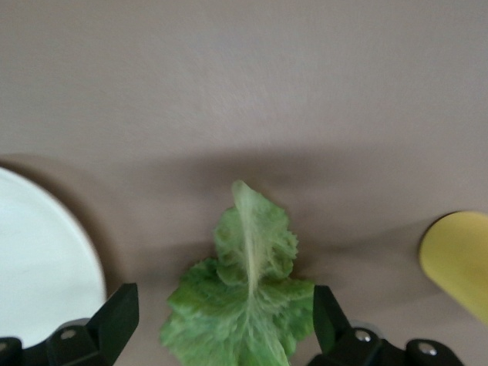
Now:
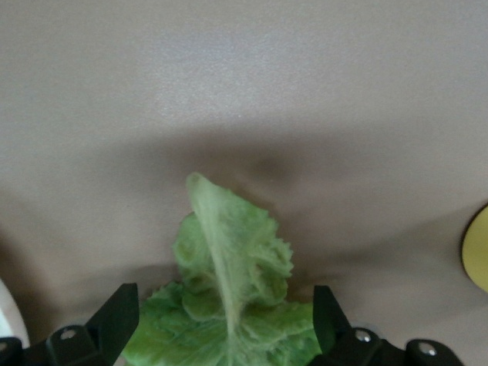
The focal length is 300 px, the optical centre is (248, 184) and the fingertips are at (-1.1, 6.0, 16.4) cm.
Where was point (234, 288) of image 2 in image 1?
[256, 262]
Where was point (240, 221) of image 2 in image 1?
[266, 215]
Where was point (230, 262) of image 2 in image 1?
[256, 243]
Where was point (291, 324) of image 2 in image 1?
[293, 292]
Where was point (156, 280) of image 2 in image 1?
[197, 255]
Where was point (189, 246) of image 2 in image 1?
[225, 231]
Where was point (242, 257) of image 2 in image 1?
[264, 241]
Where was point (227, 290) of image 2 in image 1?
[252, 263]
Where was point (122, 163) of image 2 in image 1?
[183, 171]
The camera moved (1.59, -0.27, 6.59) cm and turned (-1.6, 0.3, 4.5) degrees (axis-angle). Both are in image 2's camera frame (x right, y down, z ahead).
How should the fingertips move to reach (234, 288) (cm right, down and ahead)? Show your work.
Same point in image 1: (256, 262)
Lens distortion: small
Corrected for the turn = (256, 262) rotated by (1.6, -0.3, -4.5) degrees = (260, 252)
Disparity in y = 252 - 288 = -36 px
Pixels from centre = 252 - 184 = 68 px
Depth = (focal length · move down - pixels from centre · move ahead) / disparity = (300 · (-0.27) - 68 · 6.59) / (-36) = (-81 - 448.12) / (-36) = -529.12 / (-36) = 14.7 cm
Right of the camera = (x - centre x) · depth / focal length = (234 - 248) · 14.7 / 300 = -0.7 cm
Down from the camera = (y - centre y) · depth / focal length = (288 - 184) · 14.7 / 300 = 5.1 cm
From the fingertips = (right, down, depth) - fingertips = (-0.7, 5.1, 14.7) - (-1.1, 6.0, 16.4) = (0.4, -0.9, -1.7) cm
Between the fingers? maybe
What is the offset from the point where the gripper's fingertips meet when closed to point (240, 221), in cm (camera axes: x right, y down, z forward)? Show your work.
Same point in image 1: (266, 215)
Lens distortion: small
Corrected for the turn = (266, 215) rotated by (1.6, -0.3, -4.5) degrees = (266, 205)
Disparity in x = 266 - 240 = 26 px
Pixels from centre = 266 - 248 = 18 px
Depth = (focal length · move right - pixels from centre · move ahead) / disparity = (300 · 1.59 - 18 · 6.59) / 26 = (477 - 118.62) / 26 = 358.38 / 26 = 13.8 cm
Right of the camera = (x - centre x) · depth / focal length = (240 - 248) · 13.8 / 300 = -0.4 cm
Down from the camera = (y - centre y) · depth / focal length = (221 - 184) · 13.8 / 300 = 1.7 cm
From the fingertips = (right, down, depth) - fingertips = (-0.4, 1.7, 13.8) - (-1.1, 6.0, 16.4) = (0.7, -4.3, -2.6) cm
Between the fingers? no
